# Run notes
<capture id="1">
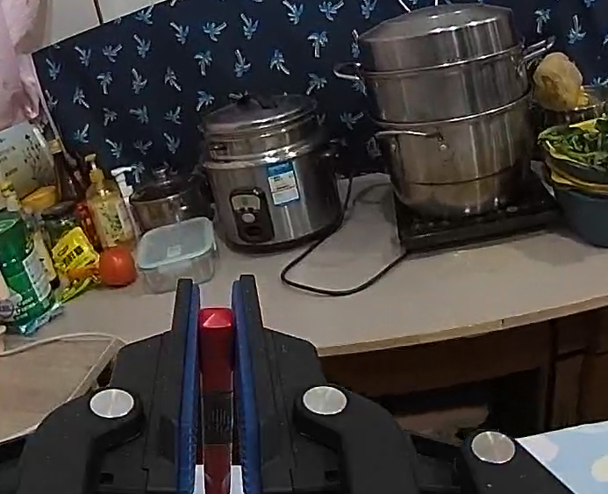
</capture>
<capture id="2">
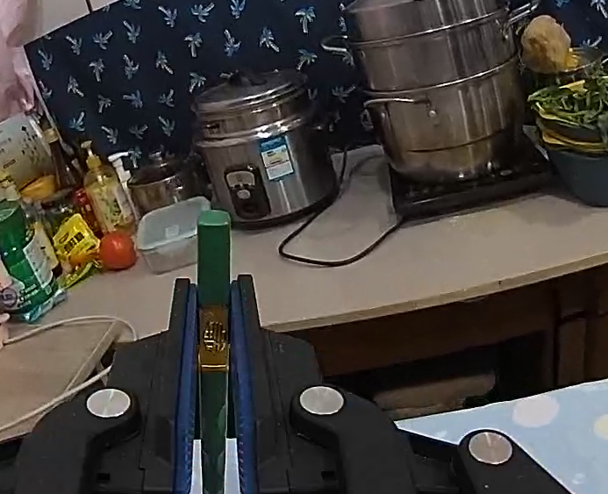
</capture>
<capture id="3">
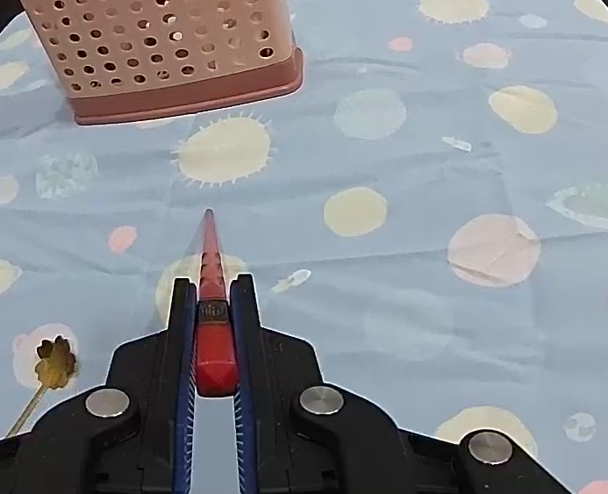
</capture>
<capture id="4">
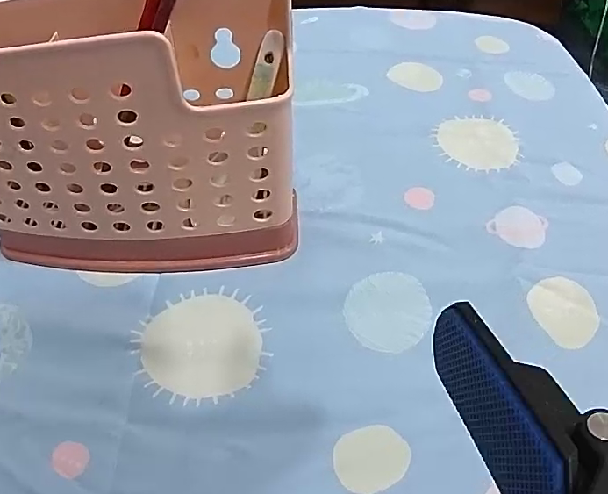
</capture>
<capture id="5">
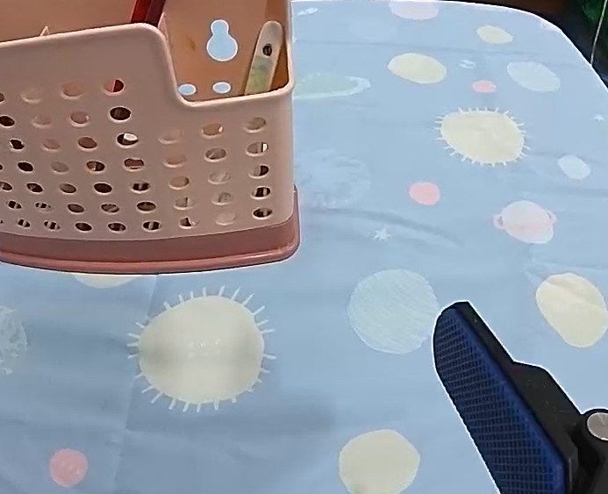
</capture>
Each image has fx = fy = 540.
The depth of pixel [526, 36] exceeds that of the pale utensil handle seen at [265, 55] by twenty-one centimetres.
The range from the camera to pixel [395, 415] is twenty-four centimetres.
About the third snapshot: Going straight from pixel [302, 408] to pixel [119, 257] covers twenty-five centimetres.
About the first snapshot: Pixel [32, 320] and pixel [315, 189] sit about fifty-eight centimetres from each other.
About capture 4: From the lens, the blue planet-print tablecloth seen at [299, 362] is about twenty-seven centimetres away.
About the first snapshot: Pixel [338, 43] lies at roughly one hundred twelve centimetres from the camera.
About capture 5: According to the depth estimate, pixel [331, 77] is forty-one centimetres from the camera.
